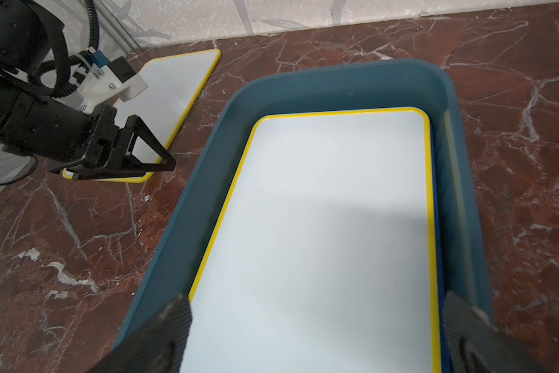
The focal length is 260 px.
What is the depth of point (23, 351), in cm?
29.4
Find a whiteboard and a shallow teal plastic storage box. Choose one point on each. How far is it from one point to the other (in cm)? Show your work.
Whiteboard: at (314, 291), depth ≈ 22.1 cm
Shallow teal plastic storage box: at (402, 82), depth ≈ 28.3 cm
Gap across the image ≈ 20.6 cm
Depth gap = 28.3 − 22.1 = 6.2 cm
Straight-line distance = √(gap across the image² + depth gap²) = √(20.6² + 6.2²) = 21.5 cm
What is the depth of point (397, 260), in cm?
21.6
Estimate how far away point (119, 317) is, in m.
0.28
